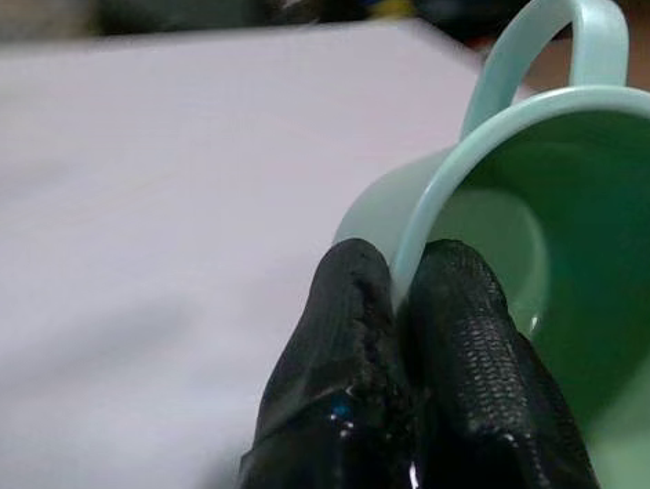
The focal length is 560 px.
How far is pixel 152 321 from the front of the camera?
267 millimetres

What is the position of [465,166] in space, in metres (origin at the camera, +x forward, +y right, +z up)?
(0.086, 0.022, 0.012)

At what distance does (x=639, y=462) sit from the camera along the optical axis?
4.52 inches

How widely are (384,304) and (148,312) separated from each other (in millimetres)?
218

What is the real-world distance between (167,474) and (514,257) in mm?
152

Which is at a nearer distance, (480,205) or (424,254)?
(424,254)

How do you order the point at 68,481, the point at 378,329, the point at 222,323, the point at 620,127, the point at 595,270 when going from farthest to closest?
the point at 222,323
the point at 68,481
the point at 595,270
the point at 620,127
the point at 378,329

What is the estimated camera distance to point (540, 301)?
0.167 m

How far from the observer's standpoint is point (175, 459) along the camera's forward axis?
0.223 meters

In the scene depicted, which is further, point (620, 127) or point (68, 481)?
point (68, 481)

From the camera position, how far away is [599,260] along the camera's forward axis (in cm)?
14.6

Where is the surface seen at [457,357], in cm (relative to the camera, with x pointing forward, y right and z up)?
(6.5, 1.5, -1.3)

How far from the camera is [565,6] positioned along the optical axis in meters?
0.105

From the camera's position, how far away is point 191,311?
0.275 metres

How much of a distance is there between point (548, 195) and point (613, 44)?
0.058 metres

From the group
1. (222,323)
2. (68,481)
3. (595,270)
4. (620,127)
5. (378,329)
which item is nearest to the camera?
(378,329)

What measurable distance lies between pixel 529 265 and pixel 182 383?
156 mm

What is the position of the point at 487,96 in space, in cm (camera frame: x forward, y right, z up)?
(13.7, 4.1, 3.7)

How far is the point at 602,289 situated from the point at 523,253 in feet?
0.085

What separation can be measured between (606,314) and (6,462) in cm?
21.1

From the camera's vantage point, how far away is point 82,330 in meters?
0.257

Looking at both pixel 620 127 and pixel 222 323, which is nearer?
pixel 620 127

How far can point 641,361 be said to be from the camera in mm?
131
